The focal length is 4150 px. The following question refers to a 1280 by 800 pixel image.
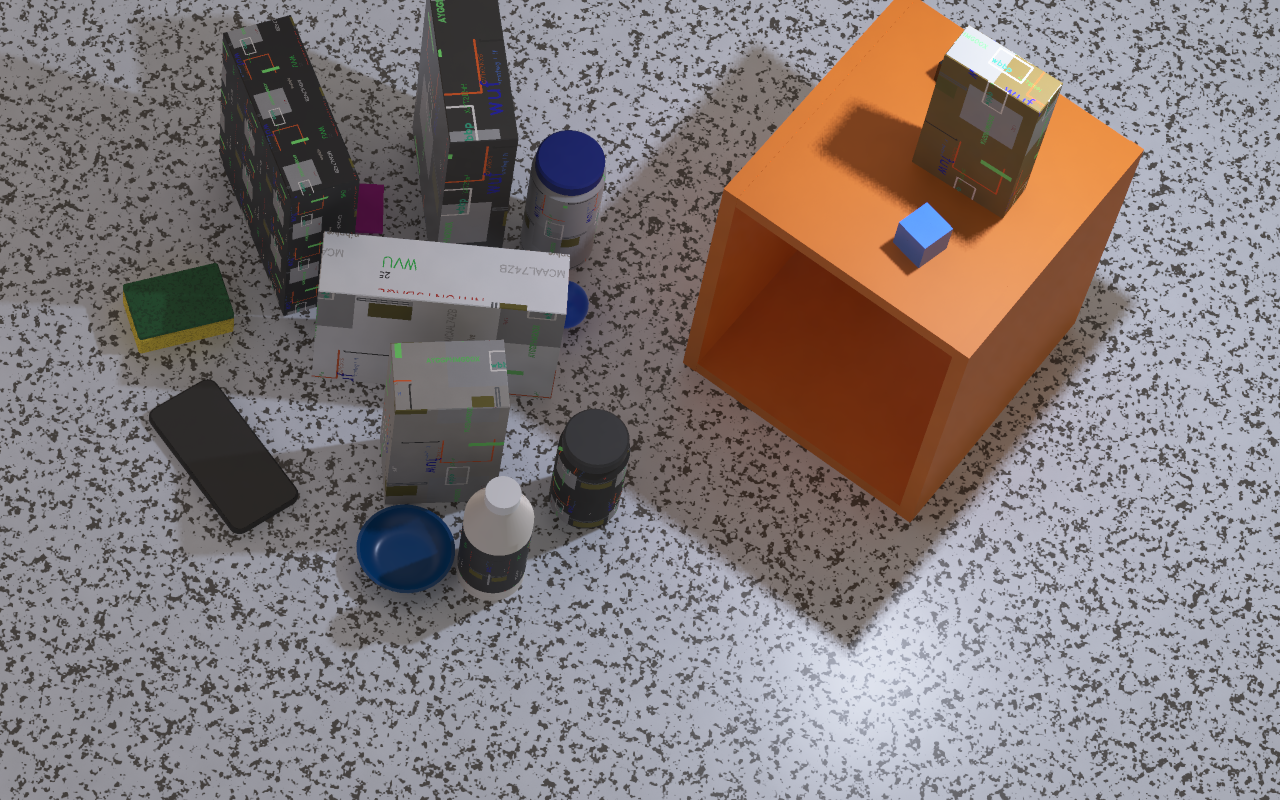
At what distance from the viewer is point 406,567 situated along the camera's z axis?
3548mm

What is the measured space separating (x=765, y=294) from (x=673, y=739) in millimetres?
439

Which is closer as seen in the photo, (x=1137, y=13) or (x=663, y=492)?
(x=663, y=492)

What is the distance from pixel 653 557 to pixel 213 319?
17.17 inches

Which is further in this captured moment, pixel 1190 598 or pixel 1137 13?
pixel 1137 13

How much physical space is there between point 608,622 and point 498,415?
0.220 meters

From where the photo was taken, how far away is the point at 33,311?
3.633 metres

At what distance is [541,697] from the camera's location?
3.507 metres

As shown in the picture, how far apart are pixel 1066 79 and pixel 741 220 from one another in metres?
0.521

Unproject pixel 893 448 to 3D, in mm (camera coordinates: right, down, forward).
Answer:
(223, 43, 3642)

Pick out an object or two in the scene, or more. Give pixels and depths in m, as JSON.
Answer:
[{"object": "box", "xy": [464, 123], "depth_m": 3.499}]

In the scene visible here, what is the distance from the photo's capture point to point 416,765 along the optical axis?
3.466 meters

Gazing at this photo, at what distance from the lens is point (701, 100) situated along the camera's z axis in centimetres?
381.2

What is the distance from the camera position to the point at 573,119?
3.787 meters

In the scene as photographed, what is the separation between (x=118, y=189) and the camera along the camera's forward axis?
3.701 metres

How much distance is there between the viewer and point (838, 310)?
12.151 ft

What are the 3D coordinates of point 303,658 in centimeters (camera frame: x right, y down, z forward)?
(-28.4, 21.8, 350.1)
